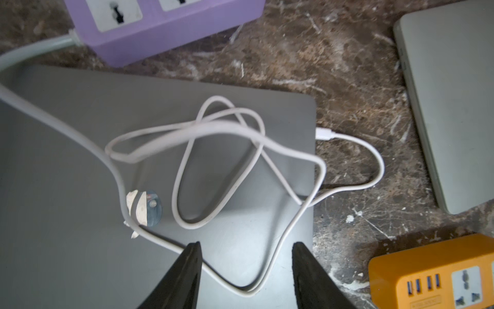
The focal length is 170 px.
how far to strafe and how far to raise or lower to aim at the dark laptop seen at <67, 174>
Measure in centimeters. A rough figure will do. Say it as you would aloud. Left: fourteen centimetres, then up: one centimetre
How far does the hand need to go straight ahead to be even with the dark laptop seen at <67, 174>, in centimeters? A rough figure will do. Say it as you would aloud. Five centimetres
